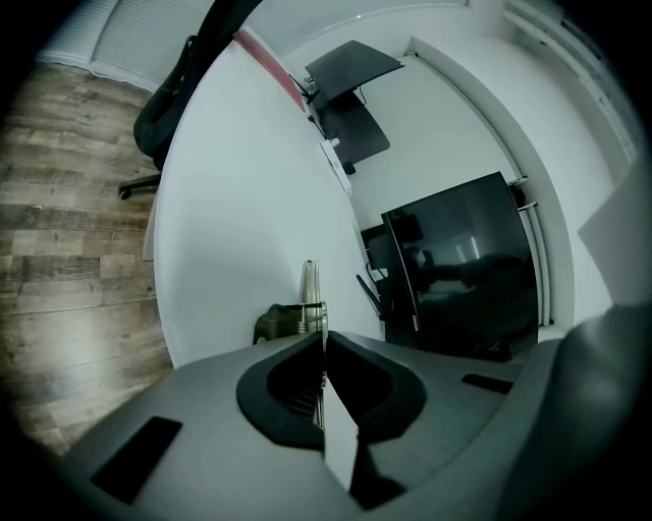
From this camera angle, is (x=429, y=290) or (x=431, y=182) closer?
(x=429, y=290)

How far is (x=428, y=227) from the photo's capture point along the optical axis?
341 millimetres

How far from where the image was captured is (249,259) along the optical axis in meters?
0.11

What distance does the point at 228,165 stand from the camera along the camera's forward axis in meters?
0.12

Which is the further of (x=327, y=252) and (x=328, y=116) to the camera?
(x=328, y=116)

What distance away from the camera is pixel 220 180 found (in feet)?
0.34

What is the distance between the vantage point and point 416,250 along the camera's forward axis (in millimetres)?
357

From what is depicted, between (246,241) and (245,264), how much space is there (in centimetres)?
1.9

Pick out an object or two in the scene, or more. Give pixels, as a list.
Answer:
- wall (448, 122)

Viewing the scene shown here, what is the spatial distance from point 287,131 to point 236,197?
259 mm

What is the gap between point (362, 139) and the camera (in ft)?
1.91

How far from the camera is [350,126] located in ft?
1.98

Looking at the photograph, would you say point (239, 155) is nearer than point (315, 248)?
Yes

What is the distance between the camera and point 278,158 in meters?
0.20

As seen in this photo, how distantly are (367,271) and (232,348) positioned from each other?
437mm

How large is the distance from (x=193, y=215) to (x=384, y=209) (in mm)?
803

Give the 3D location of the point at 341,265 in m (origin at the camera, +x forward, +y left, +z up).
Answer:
(0.297, -0.033, -0.012)

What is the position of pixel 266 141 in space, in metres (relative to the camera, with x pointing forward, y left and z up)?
(0.183, 0.084, 0.169)
